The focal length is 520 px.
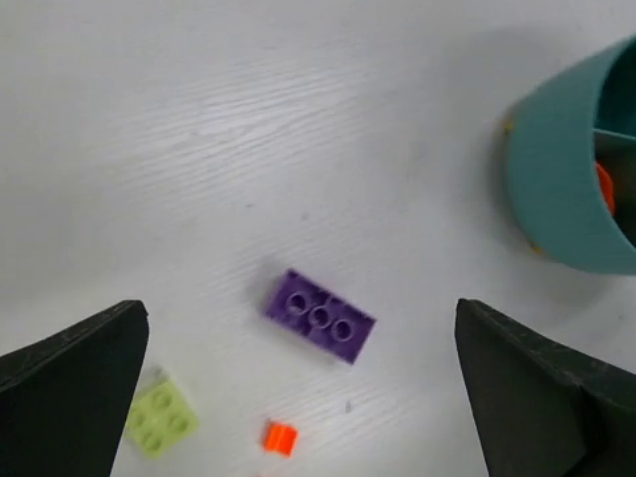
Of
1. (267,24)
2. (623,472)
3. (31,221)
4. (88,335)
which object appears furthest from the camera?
(267,24)

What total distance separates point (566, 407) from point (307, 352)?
0.249m

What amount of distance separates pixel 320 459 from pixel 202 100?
0.760ft

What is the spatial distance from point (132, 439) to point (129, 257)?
0.103 m

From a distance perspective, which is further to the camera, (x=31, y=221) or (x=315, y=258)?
(x=315, y=258)

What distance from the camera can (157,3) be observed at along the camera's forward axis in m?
0.306

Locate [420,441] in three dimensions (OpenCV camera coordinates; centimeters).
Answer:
(6.8, 13.6, 34.3)

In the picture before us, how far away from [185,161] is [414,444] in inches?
9.23

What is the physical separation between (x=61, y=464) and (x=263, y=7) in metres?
0.295

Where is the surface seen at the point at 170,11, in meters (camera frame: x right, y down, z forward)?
(-0.087, -0.134, 0.309)

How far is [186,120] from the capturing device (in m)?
0.308

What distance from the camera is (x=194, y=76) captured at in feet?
1.020

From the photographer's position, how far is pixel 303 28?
334mm

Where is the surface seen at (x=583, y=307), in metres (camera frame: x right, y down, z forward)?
(0.202, 0.053, 0.391)

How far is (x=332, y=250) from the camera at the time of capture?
33.1cm

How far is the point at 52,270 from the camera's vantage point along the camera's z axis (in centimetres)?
28.0

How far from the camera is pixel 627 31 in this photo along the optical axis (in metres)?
0.421

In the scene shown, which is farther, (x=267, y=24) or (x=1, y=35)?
(x=267, y=24)

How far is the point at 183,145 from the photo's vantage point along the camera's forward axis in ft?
1.006

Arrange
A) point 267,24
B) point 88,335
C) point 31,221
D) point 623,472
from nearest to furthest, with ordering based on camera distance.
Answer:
point 623,472, point 88,335, point 31,221, point 267,24

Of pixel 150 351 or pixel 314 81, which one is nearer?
pixel 150 351

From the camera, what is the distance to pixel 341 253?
0.333m

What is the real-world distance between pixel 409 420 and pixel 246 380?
0.114 meters
